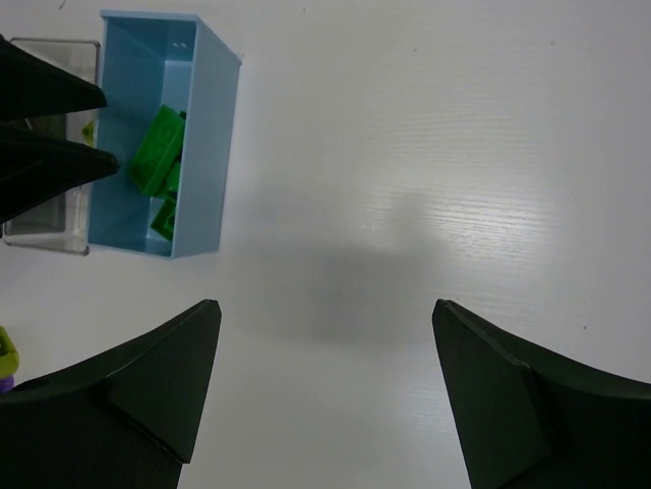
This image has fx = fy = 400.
- 3D dist pixel (607, 267) to pixel (361, 198): 19.3cm.
- pixel (606, 350) depth value: 30.1cm.
- pixel (253, 446) camera distance: 35.8cm.
- Euclidean pixel (463, 287)–pixel (253, 446): 23.2cm.
- pixel (361, 198) distance to camera: 32.7cm.
- sensor-to-pixel (607, 267) distance: 29.7cm.
- depth to pixel (315, 48): 32.5cm.
- pixel (463, 287) depth from viewpoint: 31.7cm.
